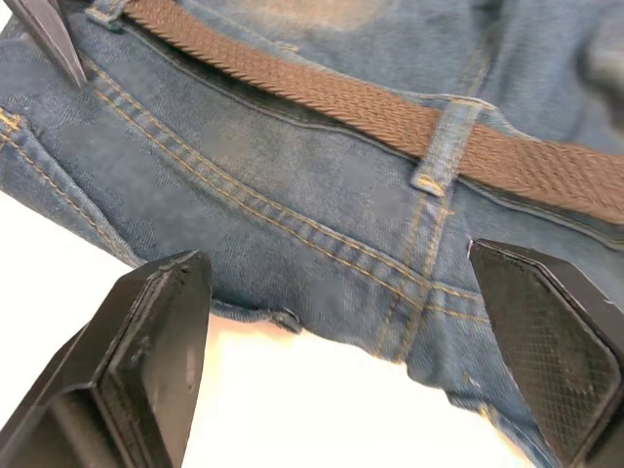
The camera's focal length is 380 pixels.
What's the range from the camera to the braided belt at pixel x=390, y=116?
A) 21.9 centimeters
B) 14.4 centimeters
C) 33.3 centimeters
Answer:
B) 14.4 centimeters
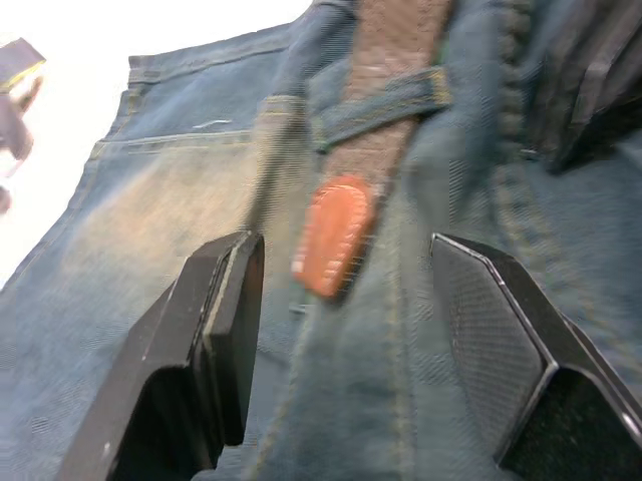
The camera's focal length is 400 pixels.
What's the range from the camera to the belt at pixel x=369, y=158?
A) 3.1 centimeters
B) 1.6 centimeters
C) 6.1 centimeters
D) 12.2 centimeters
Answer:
D) 12.2 centimeters
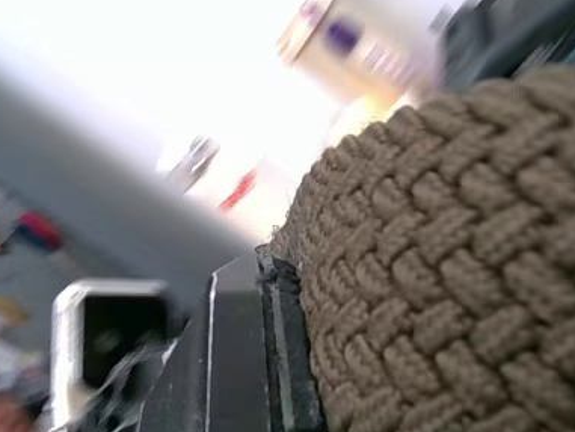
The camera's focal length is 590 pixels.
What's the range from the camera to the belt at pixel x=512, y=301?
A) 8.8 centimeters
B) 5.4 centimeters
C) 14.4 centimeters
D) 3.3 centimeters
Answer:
B) 5.4 centimeters
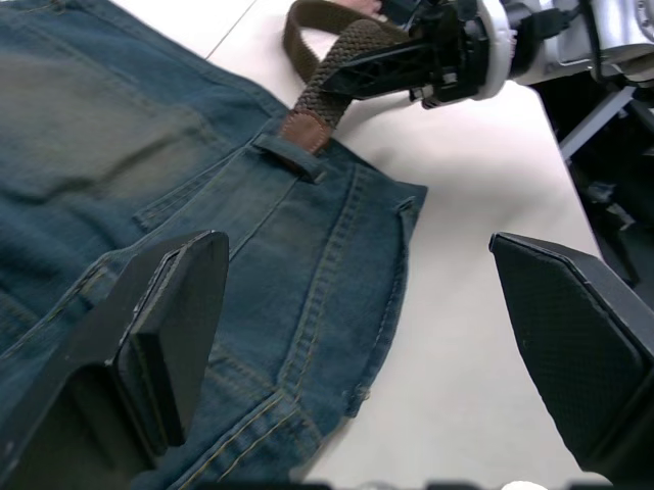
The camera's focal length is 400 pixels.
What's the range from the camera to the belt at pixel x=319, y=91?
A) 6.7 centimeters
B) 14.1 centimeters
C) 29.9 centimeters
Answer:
C) 29.9 centimeters
